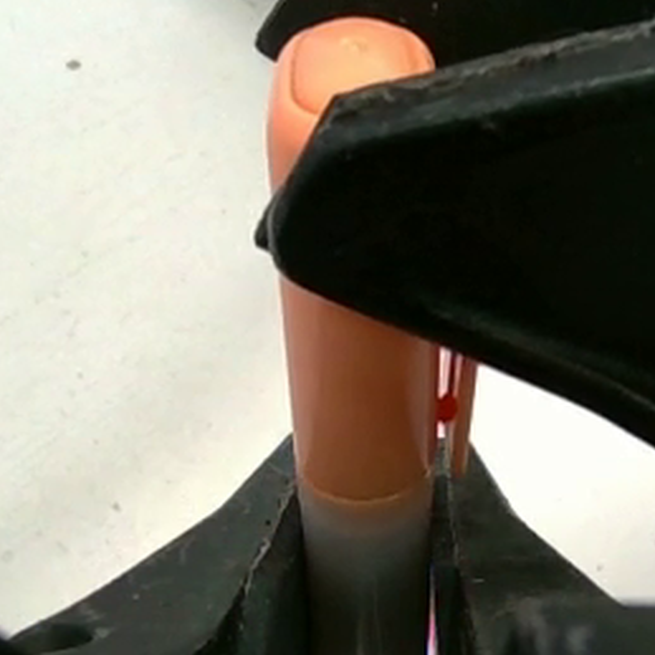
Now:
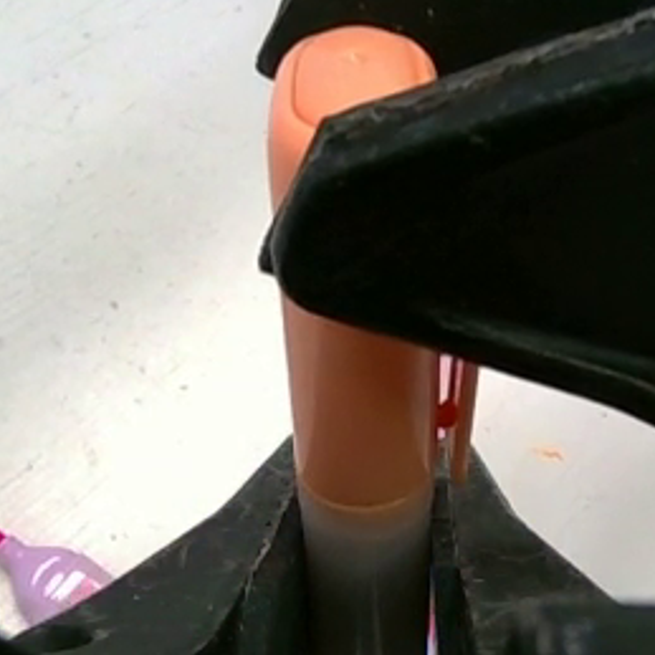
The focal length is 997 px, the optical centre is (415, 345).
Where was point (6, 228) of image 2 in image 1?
[14, 444]
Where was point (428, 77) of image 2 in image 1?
moved
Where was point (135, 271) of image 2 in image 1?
[135, 472]
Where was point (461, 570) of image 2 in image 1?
on the gripper
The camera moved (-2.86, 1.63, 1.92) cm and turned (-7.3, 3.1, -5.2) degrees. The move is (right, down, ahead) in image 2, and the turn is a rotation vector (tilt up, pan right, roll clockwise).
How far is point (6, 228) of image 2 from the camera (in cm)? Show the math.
Match in image 1: (14, 444)
Lens distortion: small
Corrected for the turn = (14, 444) rotated by (7.3, -3.1, 5.2) degrees = (-51, 278)
Parallax in x = -51 - 6 = -57 px
Pixels from centre = -51 - 415 = -466 px
Depth = (focal length * move right - pixels from centre * move ahead) / parallax = (997 * (-2.86) - (-466) * 1.92) / (-57) = (-2851.42 - (-894.72)) / (-57) = -1956.7 / (-57) = 34.3 cm
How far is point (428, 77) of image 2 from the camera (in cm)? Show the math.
Match in image 1: it moved, so can't triangulate
Depth by eye: about 8.6 cm
